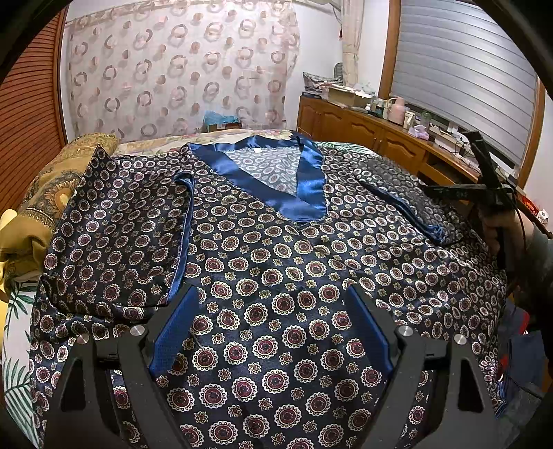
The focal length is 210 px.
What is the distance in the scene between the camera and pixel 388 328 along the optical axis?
72 millimetres

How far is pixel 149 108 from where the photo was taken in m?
1.431

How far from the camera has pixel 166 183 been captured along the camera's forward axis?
0.238 meters

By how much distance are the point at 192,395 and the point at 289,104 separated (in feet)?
7.845

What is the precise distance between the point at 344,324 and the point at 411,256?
0.403 feet

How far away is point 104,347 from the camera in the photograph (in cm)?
5.5

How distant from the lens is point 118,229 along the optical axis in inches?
7.03

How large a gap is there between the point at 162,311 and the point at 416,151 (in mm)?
1478

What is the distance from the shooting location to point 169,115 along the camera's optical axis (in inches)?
61.35

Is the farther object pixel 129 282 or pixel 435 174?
pixel 435 174

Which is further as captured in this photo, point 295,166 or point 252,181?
point 295,166

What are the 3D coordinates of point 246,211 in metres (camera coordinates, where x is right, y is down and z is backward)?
(-0.025, -0.024, -0.220)

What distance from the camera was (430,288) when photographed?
16.6cm

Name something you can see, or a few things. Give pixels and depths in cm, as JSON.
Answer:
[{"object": "patterned satin shirt", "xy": [277, 276], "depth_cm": 16.3}]

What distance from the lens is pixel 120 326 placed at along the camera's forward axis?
0.365 ft

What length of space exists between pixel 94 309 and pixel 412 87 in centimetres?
212.8

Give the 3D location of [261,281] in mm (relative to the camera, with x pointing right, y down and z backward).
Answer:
(-7, 35, -158)

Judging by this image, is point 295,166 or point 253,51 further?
point 253,51
